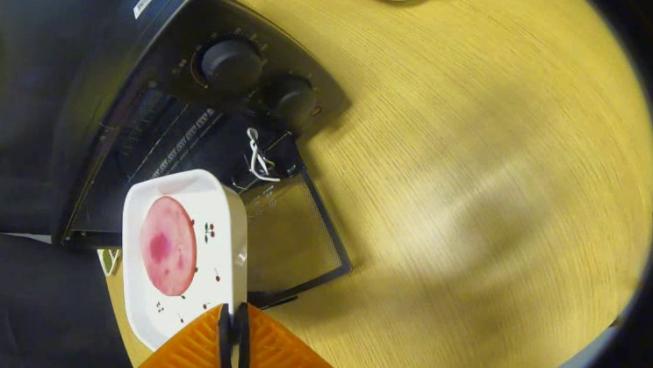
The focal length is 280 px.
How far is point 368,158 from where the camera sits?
10.26 inches

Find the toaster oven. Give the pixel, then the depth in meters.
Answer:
(165, 90), 0.141 meters

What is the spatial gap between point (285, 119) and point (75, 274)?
746mm

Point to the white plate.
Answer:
[184,256]

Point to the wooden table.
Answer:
(490, 177)

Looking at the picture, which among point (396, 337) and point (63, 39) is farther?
point (63, 39)

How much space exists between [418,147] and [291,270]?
18.0 cm

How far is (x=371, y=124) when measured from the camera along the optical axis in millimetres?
263

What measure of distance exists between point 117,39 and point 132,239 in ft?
0.627

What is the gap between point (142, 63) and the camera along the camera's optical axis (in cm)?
11.7

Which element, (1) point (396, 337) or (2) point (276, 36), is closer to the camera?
(2) point (276, 36)

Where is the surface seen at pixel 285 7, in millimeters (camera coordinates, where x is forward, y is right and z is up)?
(344, -36, 304)

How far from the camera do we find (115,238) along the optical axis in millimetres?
274

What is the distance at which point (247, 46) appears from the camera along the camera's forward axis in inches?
5.47

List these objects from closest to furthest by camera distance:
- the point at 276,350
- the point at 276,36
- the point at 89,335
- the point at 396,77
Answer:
the point at 276,350, the point at 276,36, the point at 396,77, the point at 89,335

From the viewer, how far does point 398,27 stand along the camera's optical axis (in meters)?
0.258

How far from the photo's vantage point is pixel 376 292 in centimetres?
22.9

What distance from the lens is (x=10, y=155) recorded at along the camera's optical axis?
1.231 ft

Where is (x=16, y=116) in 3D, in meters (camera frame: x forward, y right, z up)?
(0.330, -0.696, 0.203)

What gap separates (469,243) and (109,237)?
38.5 centimetres
